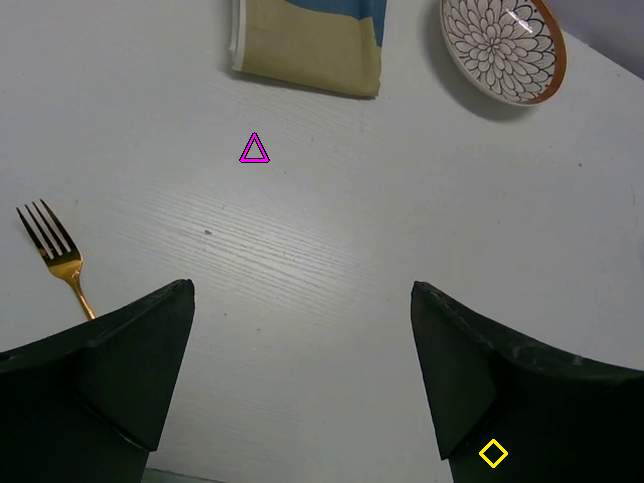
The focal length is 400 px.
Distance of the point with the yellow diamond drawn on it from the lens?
It's 8.0 centimetres away.
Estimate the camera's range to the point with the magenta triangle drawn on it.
Looks like 40.8 centimetres.
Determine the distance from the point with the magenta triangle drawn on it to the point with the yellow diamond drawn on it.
roughly 37.1 centimetres
